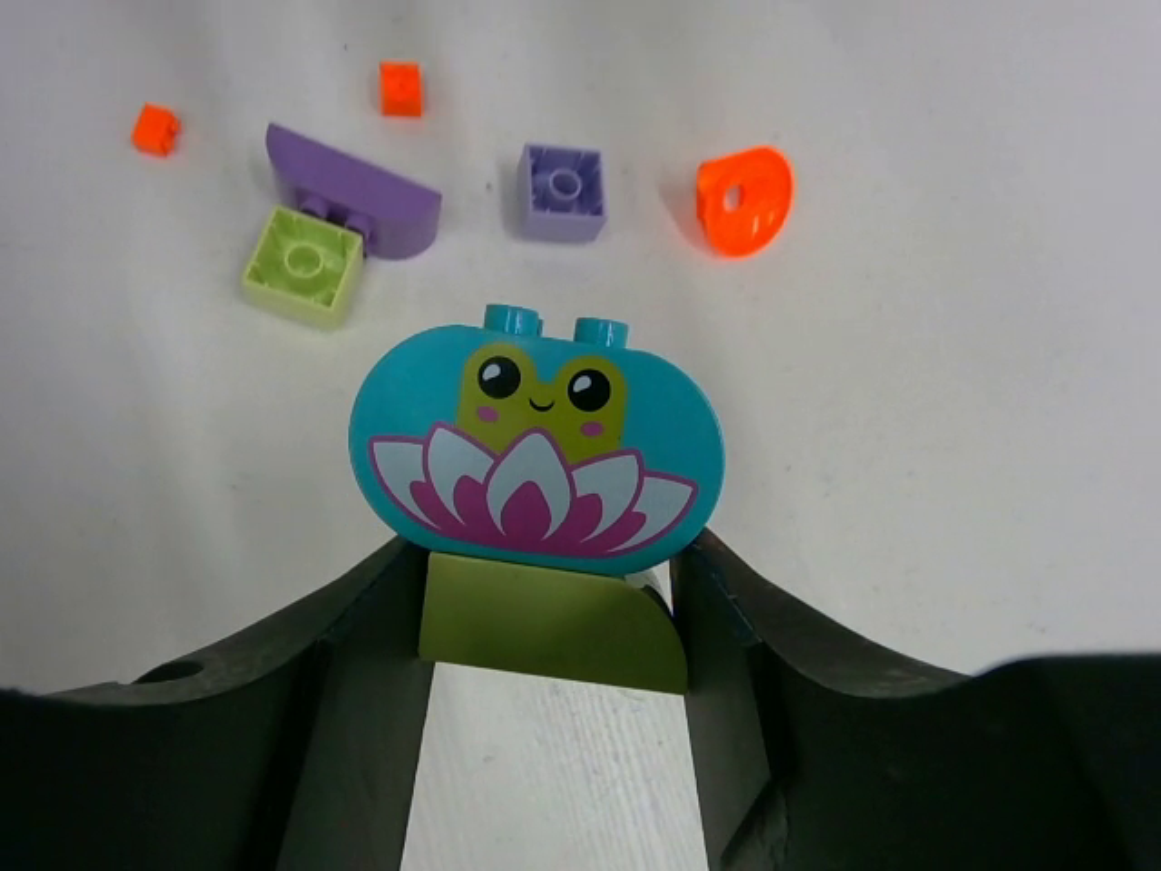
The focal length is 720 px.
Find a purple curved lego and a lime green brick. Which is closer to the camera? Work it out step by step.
Purple curved lego: pixel (332, 185), depth ≈ 24.8 cm
Lime green brick: pixel (494, 616), depth ≈ 12.2 cm
Comparison: 12.2 < 24.8
Answer: lime green brick
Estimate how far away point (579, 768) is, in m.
0.257
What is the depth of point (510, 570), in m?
0.121
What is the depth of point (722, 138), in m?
0.337
